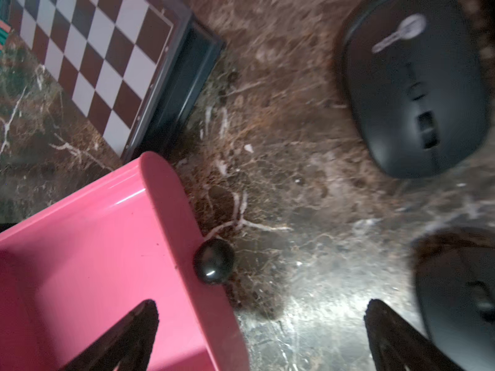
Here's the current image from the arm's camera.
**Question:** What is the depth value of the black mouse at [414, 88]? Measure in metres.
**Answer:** Maybe 0.101 m.

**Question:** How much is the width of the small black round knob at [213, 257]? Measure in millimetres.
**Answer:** About 29 mm across.

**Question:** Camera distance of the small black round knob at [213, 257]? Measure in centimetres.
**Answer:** Estimated at 14.6 cm.

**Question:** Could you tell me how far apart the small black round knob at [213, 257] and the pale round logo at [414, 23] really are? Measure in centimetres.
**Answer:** I'd say 16.3 cm.

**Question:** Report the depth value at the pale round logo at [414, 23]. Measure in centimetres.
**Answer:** Estimated at 9.7 cm.

